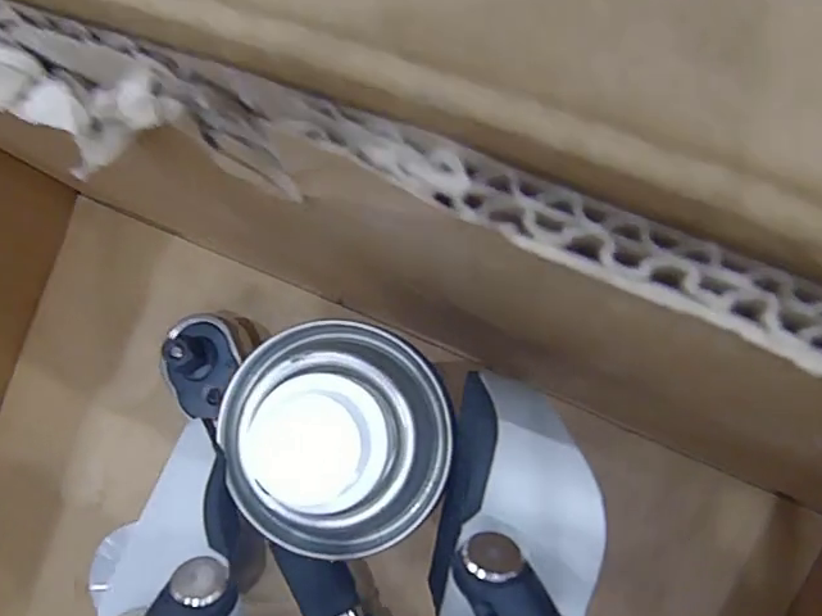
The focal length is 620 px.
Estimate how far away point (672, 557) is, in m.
0.192
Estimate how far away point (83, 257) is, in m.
0.235
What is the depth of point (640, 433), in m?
0.188
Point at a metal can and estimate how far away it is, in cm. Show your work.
Location: (334, 426)
Edges: (334, 321), (334, 558)
Size in the image = 558 - 321 = 237 px
True size: about 4.1 cm
Distance = focal length * true size / size in the image = 620 * 4.1 / 237 = 10.7 cm
